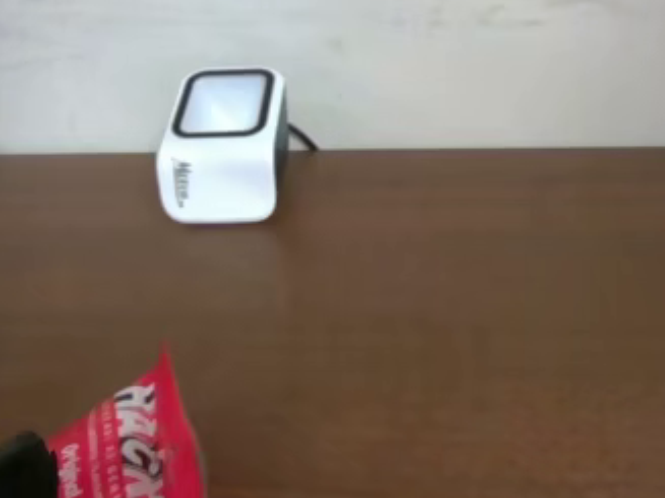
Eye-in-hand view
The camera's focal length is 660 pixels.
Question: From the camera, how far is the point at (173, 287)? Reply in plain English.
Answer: Maybe 452 mm.

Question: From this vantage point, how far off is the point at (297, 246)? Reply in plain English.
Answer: Roughly 486 mm from the viewpoint.

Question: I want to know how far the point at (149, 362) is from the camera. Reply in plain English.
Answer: Roughly 386 mm.

